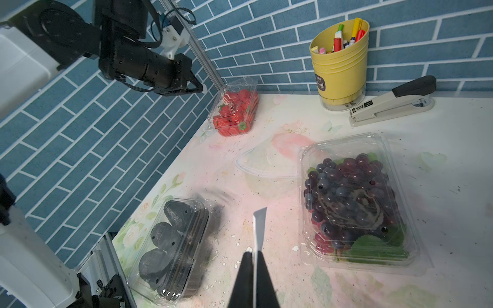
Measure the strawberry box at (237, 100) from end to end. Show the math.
Physical size ≈ 22.1 cm
Endpoints: (224, 136), (247, 77)
Size in pixels = √((247 - 224)² + (136 - 77)²) = 63 px
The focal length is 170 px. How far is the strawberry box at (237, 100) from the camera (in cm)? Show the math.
Depth = focal length · physical size / size in pixels = 170 · 22.1 / 63 = 59.6 cm
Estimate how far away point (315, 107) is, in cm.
51.0
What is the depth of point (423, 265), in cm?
25.3
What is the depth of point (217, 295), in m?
0.353
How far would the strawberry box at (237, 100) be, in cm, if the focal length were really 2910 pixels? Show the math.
Depth = focal length · physical size / size in pixels = 2910 · 22.1 / 63 = 1020.8 cm
